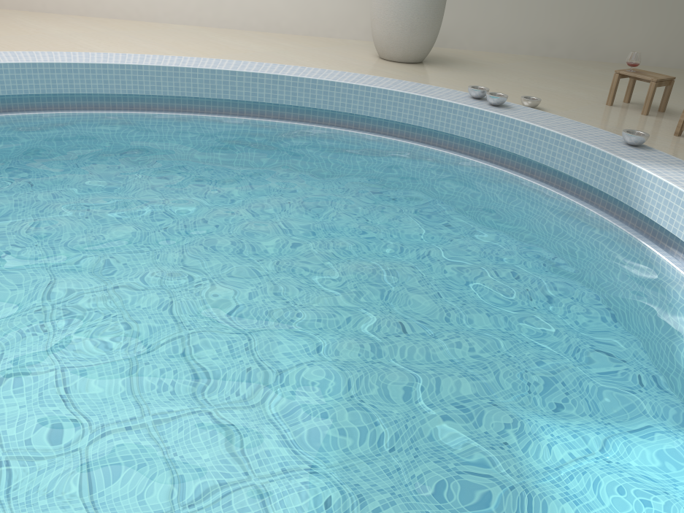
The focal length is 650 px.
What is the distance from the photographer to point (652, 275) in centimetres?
289

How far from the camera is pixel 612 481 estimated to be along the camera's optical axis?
1735 millimetres

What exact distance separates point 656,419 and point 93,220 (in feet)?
7.73

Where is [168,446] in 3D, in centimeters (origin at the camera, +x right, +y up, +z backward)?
(-46, -50, -170)

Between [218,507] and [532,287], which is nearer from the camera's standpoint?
[218,507]

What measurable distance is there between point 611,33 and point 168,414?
644 cm

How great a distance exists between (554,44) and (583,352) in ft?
17.2

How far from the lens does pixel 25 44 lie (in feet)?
16.3

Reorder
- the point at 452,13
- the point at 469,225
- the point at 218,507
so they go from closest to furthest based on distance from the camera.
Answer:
the point at 218,507, the point at 469,225, the point at 452,13

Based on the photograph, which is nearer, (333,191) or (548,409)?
(548,409)

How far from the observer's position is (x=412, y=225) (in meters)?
3.14

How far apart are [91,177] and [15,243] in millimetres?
791

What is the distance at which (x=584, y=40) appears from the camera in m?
6.68

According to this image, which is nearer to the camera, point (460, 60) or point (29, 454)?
point (29, 454)

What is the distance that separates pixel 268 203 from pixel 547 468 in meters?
1.93

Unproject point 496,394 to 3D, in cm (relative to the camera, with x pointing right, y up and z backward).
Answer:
(48, -43, -202)

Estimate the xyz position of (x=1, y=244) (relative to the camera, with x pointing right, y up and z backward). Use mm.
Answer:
(-1377, 50, -2614)

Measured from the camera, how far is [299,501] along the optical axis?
1580mm

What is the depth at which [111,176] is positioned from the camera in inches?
133

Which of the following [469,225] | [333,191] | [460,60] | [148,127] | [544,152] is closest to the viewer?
[469,225]

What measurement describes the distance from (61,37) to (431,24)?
3.09 m

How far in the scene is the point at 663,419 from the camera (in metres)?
1.99

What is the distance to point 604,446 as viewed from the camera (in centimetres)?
185
